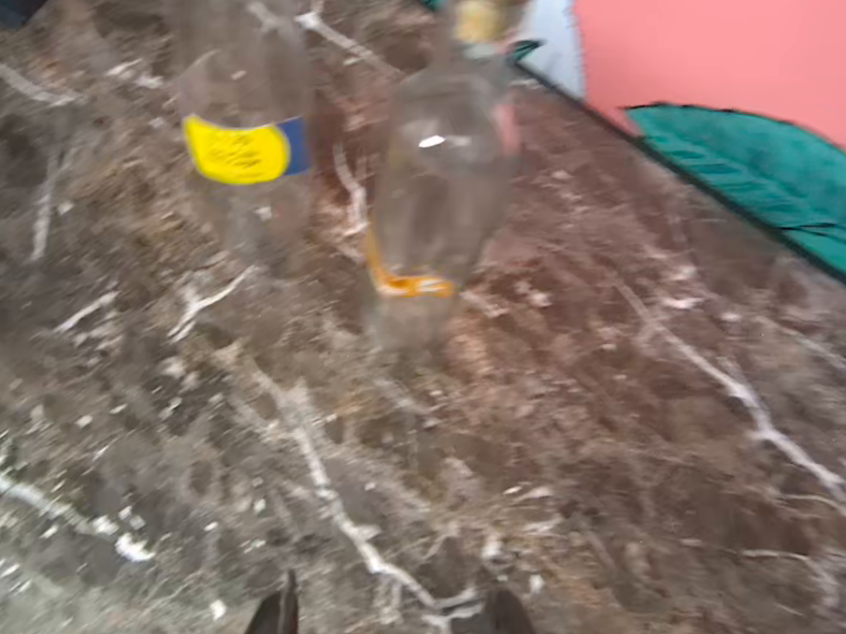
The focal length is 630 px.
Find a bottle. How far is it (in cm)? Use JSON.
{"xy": [454, 139], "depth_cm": 25.3}
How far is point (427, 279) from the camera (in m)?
0.33
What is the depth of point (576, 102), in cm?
58.0
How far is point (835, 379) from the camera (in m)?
0.45
